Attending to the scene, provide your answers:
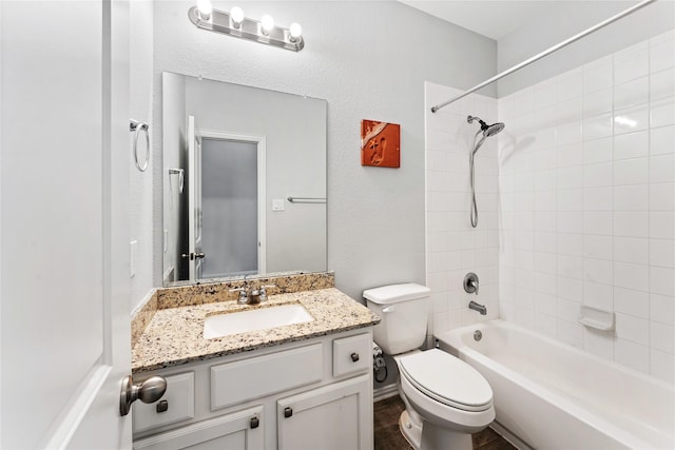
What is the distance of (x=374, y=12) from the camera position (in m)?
1.79

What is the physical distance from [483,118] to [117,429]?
2562 mm

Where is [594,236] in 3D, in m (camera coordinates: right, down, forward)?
(1.54, 0.07, 1.70)

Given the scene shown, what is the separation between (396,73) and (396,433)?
220cm

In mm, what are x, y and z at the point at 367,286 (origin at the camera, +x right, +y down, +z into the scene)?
(189, 384, 1783)

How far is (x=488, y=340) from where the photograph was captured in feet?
6.84

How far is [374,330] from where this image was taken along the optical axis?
1.68 meters

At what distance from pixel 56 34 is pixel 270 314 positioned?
1223 millimetres

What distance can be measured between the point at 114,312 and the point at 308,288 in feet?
3.77

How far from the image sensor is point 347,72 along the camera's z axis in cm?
171

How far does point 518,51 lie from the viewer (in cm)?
213

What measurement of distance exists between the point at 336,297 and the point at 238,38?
1.43 meters

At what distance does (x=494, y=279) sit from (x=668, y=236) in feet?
3.27

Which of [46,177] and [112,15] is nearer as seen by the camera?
[46,177]

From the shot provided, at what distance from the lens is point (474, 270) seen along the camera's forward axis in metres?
2.15

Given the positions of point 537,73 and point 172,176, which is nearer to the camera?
point 172,176

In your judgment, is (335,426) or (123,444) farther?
(335,426)

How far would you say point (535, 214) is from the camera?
202 centimetres

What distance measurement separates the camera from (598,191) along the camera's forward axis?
5.51ft

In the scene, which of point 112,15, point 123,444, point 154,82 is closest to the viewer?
point 112,15

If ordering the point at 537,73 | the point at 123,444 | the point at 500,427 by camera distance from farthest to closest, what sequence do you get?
the point at 537,73 > the point at 500,427 > the point at 123,444

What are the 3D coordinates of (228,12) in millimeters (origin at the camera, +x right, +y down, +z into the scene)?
(-545, -1063, 1418)

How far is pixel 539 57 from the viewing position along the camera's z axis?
1400mm
